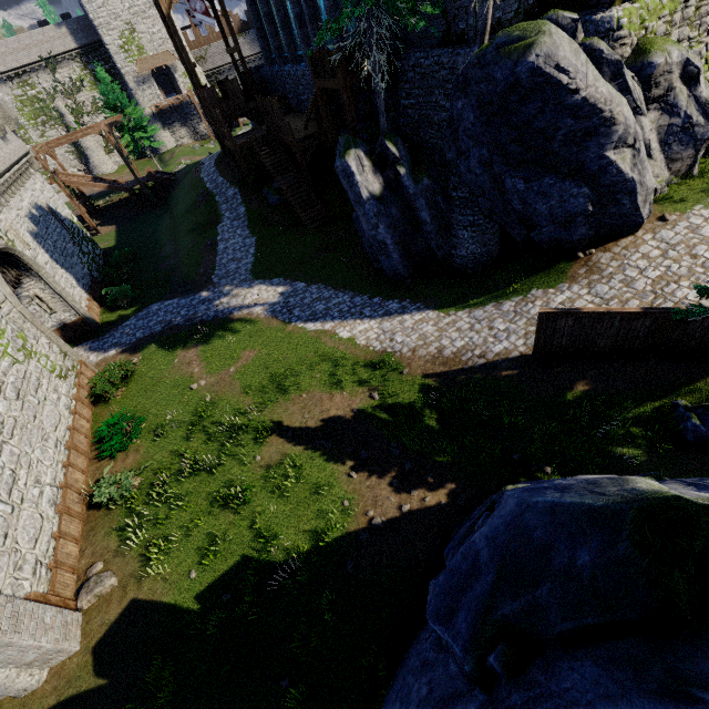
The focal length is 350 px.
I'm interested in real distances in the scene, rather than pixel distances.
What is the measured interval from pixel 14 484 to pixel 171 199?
107ft

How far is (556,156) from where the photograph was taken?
10977 millimetres

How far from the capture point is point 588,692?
11.5 ft

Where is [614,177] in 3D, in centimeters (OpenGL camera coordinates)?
(798, 542, -1088)

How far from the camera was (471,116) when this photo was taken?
1132 centimetres

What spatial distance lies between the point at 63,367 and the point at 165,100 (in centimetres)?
5354

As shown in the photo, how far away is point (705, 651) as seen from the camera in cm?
312

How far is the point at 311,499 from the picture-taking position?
11070 millimetres

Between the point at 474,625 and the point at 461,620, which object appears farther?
the point at 461,620

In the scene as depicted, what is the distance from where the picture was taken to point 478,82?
10562mm

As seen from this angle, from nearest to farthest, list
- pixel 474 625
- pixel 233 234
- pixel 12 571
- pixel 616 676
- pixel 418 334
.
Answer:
pixel 616 676
pixel 474 625
pixel 12 571
pixel 418 334
pixel 233 234

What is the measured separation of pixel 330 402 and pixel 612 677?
11.0 metres

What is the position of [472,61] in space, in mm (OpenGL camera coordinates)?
(3458, 8589, -10391)

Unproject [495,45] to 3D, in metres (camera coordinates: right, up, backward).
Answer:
(3.94, 8.60, -9.88)

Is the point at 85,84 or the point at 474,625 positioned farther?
the point at 85,84

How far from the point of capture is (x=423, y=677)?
618cm

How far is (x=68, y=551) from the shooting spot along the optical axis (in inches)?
452

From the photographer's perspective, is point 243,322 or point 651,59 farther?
point 243,322

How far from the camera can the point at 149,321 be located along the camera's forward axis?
21.6 m

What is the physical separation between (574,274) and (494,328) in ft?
11.0

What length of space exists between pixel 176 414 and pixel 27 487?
5.16 m

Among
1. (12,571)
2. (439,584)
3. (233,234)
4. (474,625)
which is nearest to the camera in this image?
(474,625)

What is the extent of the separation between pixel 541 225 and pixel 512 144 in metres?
2.94
